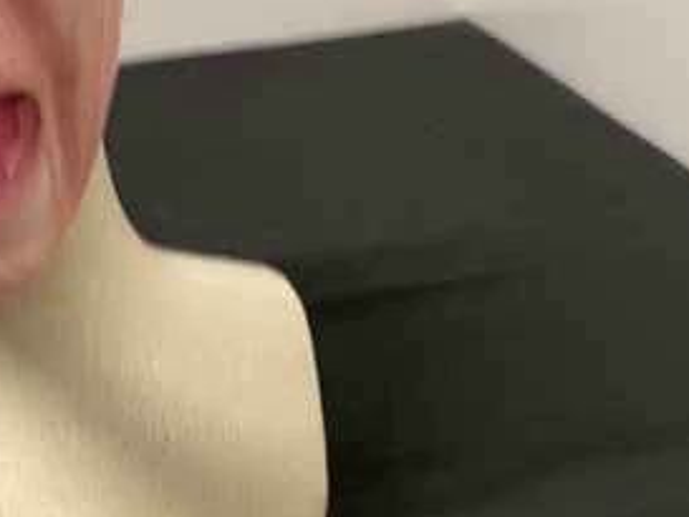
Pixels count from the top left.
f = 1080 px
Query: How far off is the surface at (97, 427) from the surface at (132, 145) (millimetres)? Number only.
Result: 434
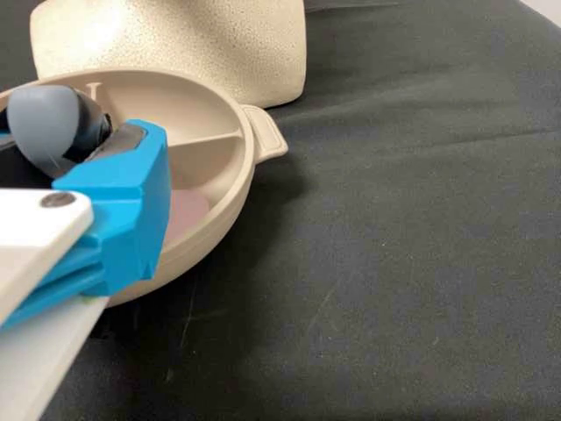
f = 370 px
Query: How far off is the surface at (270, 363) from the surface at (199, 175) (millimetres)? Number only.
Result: 112
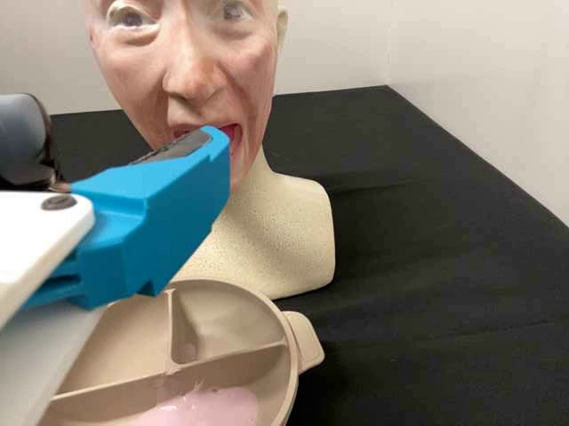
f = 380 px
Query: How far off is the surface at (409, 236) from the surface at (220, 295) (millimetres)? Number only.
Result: 221
